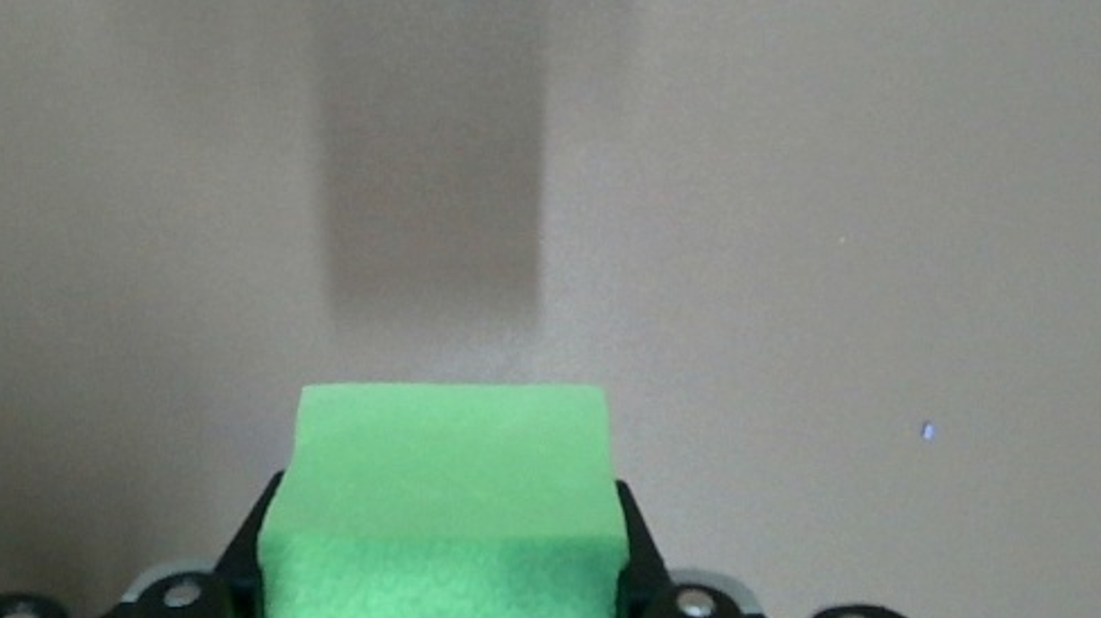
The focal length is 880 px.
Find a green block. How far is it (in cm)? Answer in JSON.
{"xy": [438, 571], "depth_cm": 12.4}
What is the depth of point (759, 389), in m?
0.278
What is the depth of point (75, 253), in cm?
26.0
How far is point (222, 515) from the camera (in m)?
0.280
